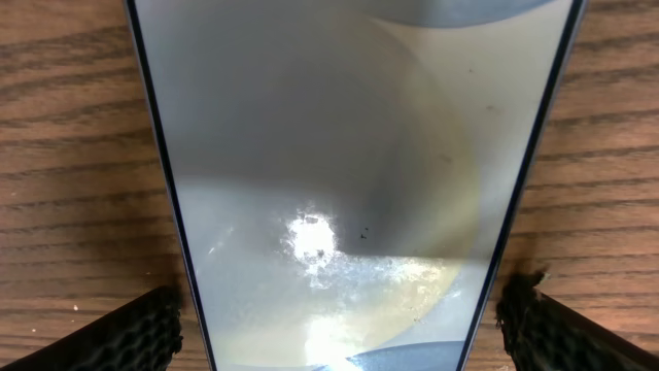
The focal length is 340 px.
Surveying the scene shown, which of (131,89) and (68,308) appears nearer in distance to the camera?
(131,89)

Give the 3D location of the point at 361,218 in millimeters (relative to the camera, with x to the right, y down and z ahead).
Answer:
(7, 7, 74)

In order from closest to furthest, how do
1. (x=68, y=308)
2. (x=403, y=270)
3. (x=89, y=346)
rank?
(x=89, y=346), (x=403, y=270), (x=68, y=308)

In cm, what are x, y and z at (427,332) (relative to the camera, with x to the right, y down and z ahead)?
(2.7, 4.0, 9.2)

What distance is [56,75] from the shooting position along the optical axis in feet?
0.226

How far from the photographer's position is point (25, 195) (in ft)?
0.271

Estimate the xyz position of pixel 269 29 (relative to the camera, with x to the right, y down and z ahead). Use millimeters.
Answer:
(-11, -27, 58)

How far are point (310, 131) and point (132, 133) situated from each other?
0.136ft

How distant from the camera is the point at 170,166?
71 millimetres

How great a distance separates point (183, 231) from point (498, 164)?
0.233 feet

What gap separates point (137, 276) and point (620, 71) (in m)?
0.126

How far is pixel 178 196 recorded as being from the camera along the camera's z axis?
73mm

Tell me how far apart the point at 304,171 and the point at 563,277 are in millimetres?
79

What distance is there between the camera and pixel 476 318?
0.091m

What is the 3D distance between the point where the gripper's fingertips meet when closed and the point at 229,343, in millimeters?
31

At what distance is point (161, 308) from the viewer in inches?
3.33

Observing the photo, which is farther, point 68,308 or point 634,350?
point 68,308

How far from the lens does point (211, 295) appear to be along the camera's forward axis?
0.088 meters

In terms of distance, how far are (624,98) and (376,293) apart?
6.9 centimetres

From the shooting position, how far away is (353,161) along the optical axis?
2.69 inches

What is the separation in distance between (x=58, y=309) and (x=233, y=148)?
8.5cm

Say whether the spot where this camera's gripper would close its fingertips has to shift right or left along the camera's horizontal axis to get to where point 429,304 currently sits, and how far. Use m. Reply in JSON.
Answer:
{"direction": "right", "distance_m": 0.027}

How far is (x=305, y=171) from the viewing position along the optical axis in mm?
69

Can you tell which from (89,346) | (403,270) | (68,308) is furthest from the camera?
(68,308)

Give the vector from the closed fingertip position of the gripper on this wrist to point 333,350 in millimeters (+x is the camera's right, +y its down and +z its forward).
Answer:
(2, 15, 3)

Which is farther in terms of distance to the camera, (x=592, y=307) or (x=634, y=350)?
(x=592, y=307)
